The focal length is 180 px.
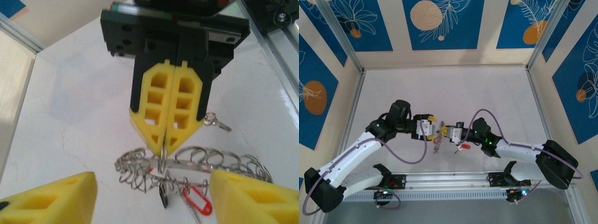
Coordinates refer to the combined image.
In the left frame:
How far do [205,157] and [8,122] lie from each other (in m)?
0.641

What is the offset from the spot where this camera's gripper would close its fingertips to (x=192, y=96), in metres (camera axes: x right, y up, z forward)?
(0.026, 0.045, 0.026)

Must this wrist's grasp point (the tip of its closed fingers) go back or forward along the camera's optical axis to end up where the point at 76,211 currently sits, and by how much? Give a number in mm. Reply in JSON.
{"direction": "back", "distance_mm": 22}

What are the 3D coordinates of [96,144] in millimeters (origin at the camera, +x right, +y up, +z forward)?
(-118, -72, 406)

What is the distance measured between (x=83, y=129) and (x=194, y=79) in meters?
0.382

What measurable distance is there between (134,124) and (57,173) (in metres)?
0.388

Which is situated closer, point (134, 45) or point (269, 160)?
point (134, 45)

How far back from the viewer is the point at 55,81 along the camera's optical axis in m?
0.591

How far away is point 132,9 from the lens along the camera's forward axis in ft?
0.386

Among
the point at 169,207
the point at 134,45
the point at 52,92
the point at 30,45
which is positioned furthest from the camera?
the point at 30,45

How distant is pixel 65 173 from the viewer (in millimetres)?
410

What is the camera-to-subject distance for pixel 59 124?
494 mm

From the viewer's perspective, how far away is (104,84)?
1.562ft

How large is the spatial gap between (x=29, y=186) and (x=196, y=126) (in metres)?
0.490

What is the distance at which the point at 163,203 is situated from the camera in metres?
0.289

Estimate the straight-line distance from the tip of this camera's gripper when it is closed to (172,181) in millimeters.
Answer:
216

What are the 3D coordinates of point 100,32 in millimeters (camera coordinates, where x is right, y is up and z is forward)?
(-160, 254, 589)

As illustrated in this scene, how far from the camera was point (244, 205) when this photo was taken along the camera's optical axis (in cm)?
6.1

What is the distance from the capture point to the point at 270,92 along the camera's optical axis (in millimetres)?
288

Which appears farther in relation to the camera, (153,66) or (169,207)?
(169,207)

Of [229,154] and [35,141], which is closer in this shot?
[229,154]

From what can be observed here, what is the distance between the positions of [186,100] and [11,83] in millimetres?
749

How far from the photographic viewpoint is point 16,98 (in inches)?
25.72

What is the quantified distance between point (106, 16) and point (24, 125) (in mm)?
594

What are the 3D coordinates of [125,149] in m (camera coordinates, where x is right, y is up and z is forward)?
(-0.049, -0.075, 0.366)

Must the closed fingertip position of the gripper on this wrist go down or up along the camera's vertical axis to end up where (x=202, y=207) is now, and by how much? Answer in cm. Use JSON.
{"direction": "down", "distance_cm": 10.4}

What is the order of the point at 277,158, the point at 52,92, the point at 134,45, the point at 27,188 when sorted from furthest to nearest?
1. the point at 52,92
2. the point at 27,188
3. the point at 277,158
4. the point at 134,45
